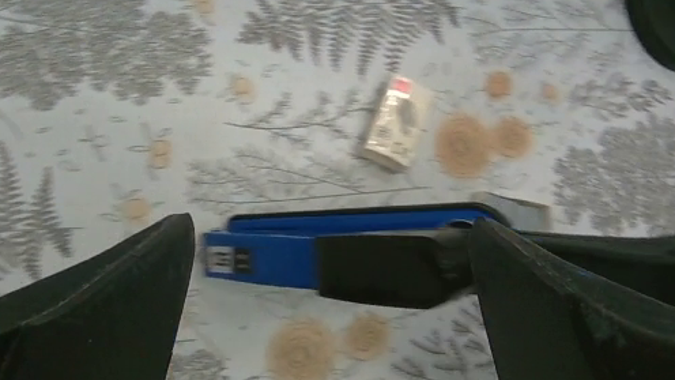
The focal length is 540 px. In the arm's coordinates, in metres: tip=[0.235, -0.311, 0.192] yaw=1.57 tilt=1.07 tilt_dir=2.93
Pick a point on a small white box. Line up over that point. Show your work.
Small white box: at (391, 142)
Spot straight below the gripper: (245, 239)
Gap right in the image ≈ 0.093 m
Gap up in the image ≈ 0.060 m
Image right, in the arm's axes = (cos(yaw), sin(yaw)) = (cos(1.57), sin(1.57)) = (0.001, 1.000)
Image up, in the arm's axes = (-sin(yaw), cos(yaw)) = (-1.000, 0.001)
Move = gap right × image right + gap up × image up = 0.093 × (0.001, 1.000) + 0.060 × (-1.000, 0.001) = (-0.060, 0.093) m
Target = tip + move = (0.235, -0.311) + (-0.060, 0.093) = (0.175, -0.218) m
Distance to move = √((-0.060)² + 0.093²) = 0.111 m
Already lined up (within 0.02 m)? 0.111 ≥ 0.02, so no
